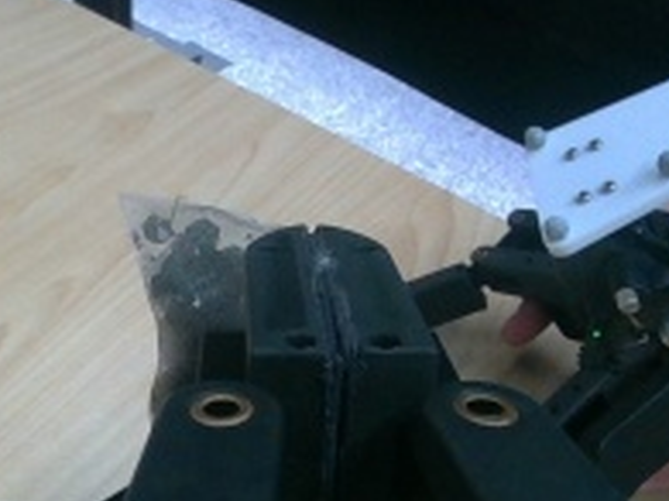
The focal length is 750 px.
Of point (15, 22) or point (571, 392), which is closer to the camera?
point (571, 392)

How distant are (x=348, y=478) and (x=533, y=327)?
0.828 ft

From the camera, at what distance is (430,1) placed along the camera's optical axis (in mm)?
1247

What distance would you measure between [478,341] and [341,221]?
9.4 cm

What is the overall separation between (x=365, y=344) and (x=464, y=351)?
0.894ft

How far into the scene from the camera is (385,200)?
41.2 cm

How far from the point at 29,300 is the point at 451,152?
47.14 inches

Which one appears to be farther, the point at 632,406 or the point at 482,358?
the point at 482,358

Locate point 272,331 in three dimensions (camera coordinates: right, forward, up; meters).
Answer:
(-0.007, 0.085, -0.009)

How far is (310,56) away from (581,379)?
1.427m

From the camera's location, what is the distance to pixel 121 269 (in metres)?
0.337

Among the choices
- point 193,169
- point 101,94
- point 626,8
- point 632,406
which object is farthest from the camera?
point 626,8

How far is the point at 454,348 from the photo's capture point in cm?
34.6

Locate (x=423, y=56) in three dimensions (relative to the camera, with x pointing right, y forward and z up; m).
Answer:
(0.146, 1.303, 0.329)

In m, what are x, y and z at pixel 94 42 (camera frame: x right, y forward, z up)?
(-0.156, 0.469, 0.135)

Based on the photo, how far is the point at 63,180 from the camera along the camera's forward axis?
37.2 centimetres

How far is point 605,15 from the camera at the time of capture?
3.607 feet

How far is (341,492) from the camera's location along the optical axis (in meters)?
0.084

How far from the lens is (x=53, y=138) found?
0.394 meters

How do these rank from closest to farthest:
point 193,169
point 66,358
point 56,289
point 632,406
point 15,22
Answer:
1. point 632,406
2. point 66,358
3. point 56,289
4. point 193,169
5. point 15,22

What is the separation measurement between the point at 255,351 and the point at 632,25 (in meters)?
1.130

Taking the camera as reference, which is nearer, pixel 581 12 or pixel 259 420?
pixel 259 420

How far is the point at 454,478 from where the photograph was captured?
6.8 centimetres
